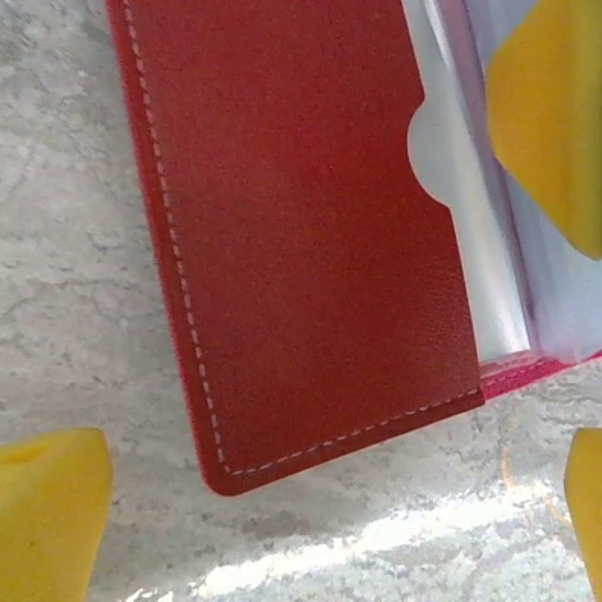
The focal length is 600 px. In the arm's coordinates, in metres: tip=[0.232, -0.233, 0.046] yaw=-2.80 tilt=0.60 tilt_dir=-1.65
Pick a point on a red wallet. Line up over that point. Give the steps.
Red wallet: pixel (327, 324)
Where the gripper would land: (310, 435)
Offset right in the picture ≈ 0.003 m
Offset up in the picture ≈ 0.021 m
Picture right, in the arm's axes = (cos(yaw), sin(yaw)) = (cos(-2.80), sin(-2.80)) = (-0.942, -0.335)
Picture up, in the arm's axes = (-sin(yaw), cos(yaw)) = (0.335, -0.942)
Move = offset right · picture right + offset up · picture up = 0.003 · (-0.942, -0.335) + 0.021 · (0.335, -0.942) = (0.004, -0.021) m
Target = tip + move = (0.232, -0.233) + (0.004, -0.021) = (0.236, -0.254) m
Length of the move = √(0.004² + (-0.021)²) = 0.021 m
Lined up to begin with (within 0.02 m)? 0.021 ≥ 0.02, so no
